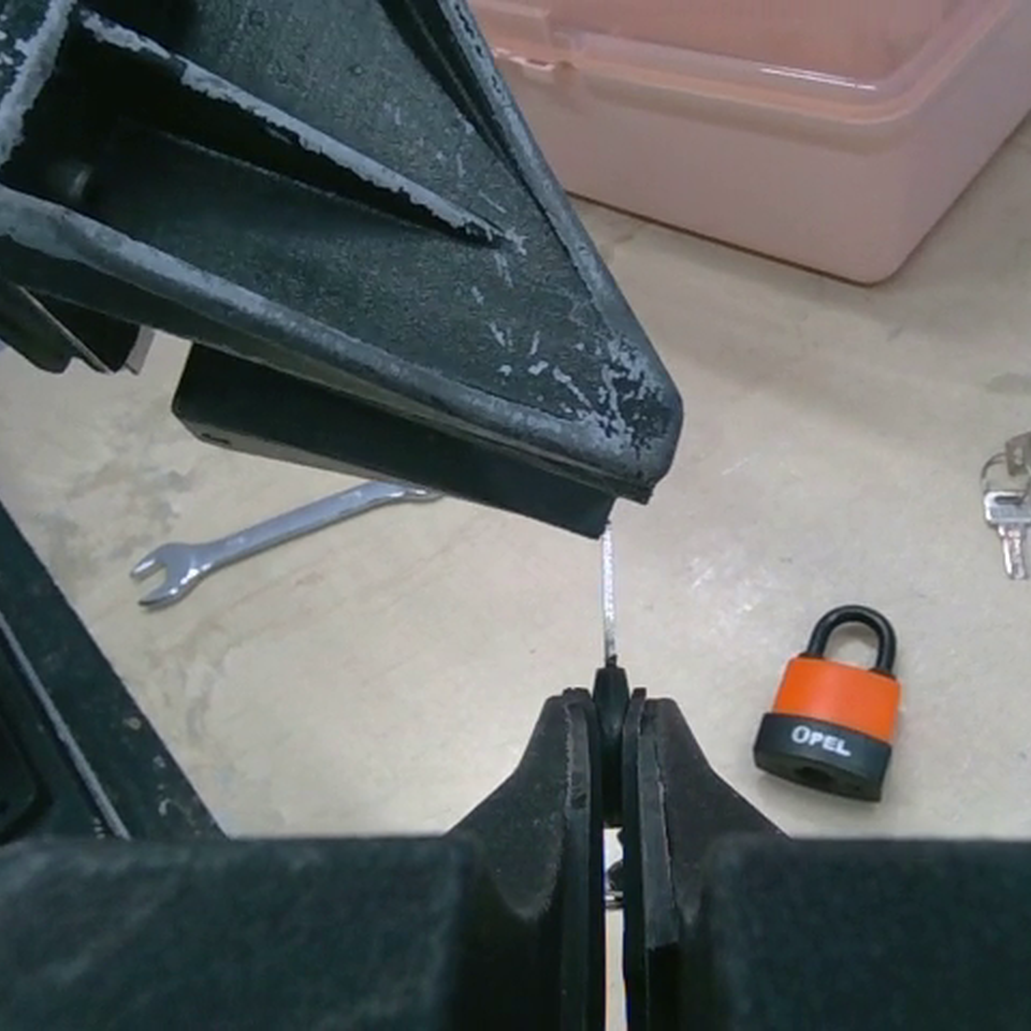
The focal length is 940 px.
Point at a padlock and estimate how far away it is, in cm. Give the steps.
Position in the image: (832, 720)
Endpoints: (783, 685), (896, 711)
Size in pixels = √((896 - 783)² + (711 - 685)²) = 116 px
True size ≈ 4.0 cm
Depth = focal length · true size / size in pixels = 940 · 4.0 / 116 = 32.4 cm
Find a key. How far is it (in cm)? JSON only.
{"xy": [1004, 503], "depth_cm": 38.2}
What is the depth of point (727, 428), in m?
0.439
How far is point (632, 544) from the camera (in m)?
0.413
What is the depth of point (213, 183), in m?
0.108
